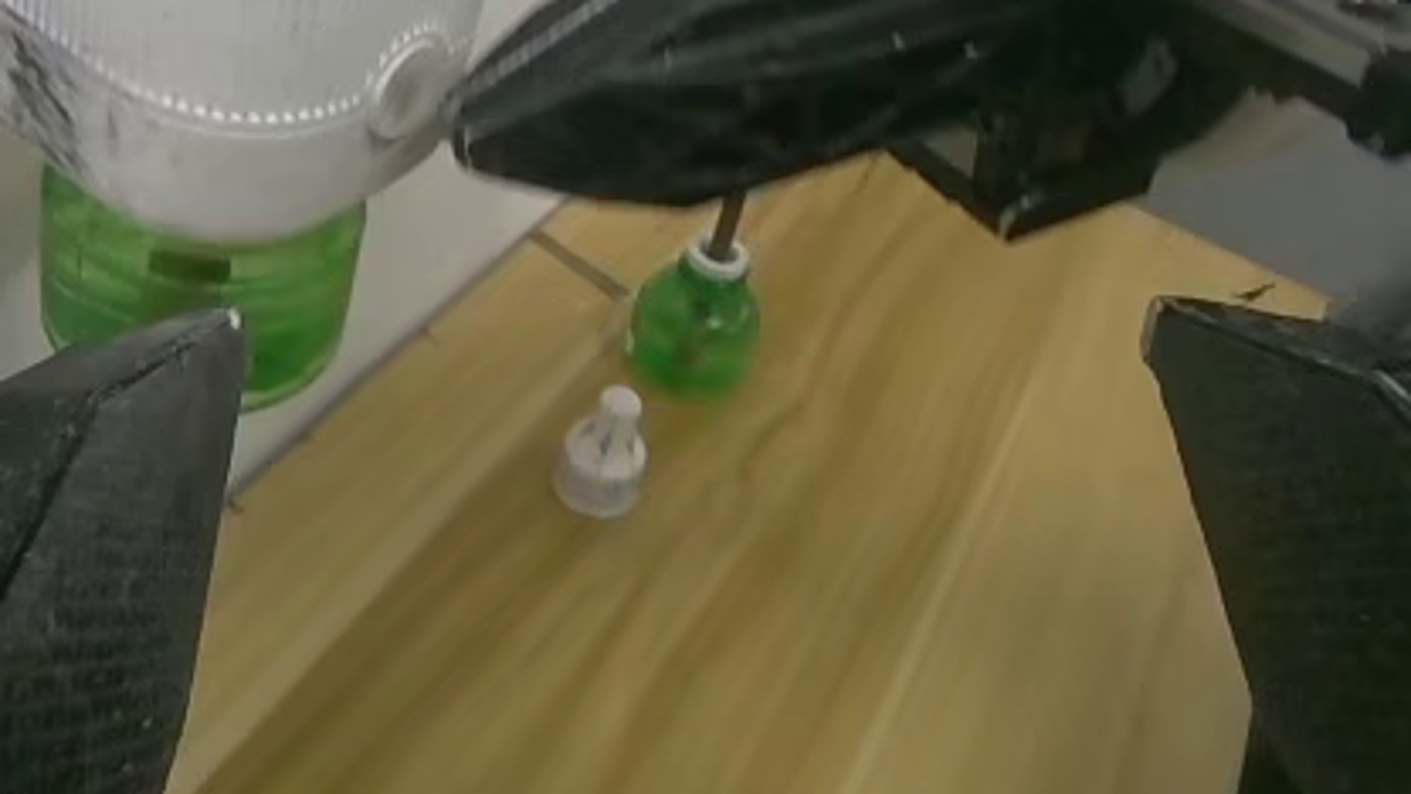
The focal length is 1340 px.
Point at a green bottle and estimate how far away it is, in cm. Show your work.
Location: (117, 273)
Edge pixels: (42, 273), (348, 310)
Apparent span = √((348 - 42)² + (310 - 273)²) = 308 px
Physical span ≈ 4.0 cm
Depth = focal length · physical span / apparent span = 1340 · 4.0 / 308 = 17.4 cm
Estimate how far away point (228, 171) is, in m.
0.14
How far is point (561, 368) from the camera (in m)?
0.45
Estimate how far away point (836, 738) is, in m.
0.37
